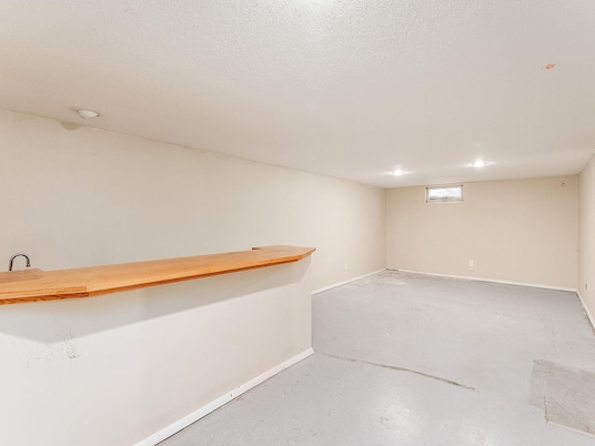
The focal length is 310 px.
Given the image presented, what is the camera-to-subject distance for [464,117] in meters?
2.39

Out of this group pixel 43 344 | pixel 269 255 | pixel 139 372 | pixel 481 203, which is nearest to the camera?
pixel 43 344

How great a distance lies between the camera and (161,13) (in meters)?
1.24

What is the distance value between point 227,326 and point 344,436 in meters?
1.02

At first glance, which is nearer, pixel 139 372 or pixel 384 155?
pixel 139 372

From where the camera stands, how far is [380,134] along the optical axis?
288cm

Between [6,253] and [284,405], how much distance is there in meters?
2.29

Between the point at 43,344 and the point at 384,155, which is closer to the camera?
the point at 43,344

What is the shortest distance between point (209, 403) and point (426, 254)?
6013 millimetres

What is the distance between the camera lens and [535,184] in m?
5.60

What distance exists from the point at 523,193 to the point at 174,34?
6.53 metres

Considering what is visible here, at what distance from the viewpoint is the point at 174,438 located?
1881 mm

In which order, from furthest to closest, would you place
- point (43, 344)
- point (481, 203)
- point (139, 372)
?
point (481, 203)
point (139, 372)
point (43, 344)

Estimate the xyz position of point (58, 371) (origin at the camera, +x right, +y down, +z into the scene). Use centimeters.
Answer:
(-115, 71, 155)

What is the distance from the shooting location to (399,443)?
1.78 m

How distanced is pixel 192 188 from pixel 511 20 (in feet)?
10.2

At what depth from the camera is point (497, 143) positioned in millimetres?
3171

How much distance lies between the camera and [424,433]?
1.86m

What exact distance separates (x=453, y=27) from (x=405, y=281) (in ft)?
18.5

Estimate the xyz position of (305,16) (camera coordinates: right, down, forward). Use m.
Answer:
(0.04, -0.83, 1.22)

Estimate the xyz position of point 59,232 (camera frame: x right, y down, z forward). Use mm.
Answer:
(-1918, 74, 2584)

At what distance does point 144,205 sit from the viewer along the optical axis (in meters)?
3.10

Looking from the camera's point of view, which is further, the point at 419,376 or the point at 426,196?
the point at 426,196
